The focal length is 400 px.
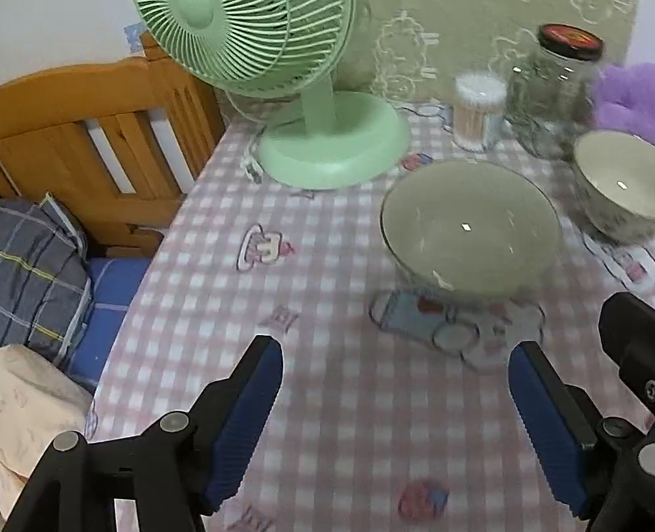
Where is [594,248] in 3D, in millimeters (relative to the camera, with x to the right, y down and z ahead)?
(240, -12, 306)

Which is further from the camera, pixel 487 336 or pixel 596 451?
pixel 487 336

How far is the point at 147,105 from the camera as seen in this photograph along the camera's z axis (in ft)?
1.739

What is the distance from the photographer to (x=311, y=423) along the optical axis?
0.860 ft

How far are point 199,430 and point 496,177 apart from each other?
28.0 centimetres

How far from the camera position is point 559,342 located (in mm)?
263

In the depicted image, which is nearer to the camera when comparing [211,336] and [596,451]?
[596,451]

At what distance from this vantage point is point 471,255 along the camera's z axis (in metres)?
0.301

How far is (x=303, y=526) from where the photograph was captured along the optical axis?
21.9 cm

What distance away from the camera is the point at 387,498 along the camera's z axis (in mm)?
223

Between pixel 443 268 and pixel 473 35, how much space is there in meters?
0.297

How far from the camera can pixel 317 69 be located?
0.914 ft

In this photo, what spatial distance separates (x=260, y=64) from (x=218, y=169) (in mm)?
196

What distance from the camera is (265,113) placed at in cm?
50.4

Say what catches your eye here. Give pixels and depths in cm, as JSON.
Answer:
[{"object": "pink checked tablecloth", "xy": [363, 436], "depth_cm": 25.1}, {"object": "red-black lid", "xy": [571, 42], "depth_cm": 28.2}, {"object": "green desk fan", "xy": [258, 43], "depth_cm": 24.5}, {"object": "cotton swab tub", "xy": [477, 112], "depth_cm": 36.4}, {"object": "wider pale green bowl", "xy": [471, 230], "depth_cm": 30.6}, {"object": "smaller patterned bowl", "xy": [631, 184], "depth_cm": 30.1}]

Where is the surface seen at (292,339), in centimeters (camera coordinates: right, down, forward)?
(-2.8, 5.6, 30.4)

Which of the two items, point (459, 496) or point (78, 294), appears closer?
point (459, 496)

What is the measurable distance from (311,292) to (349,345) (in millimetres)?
58
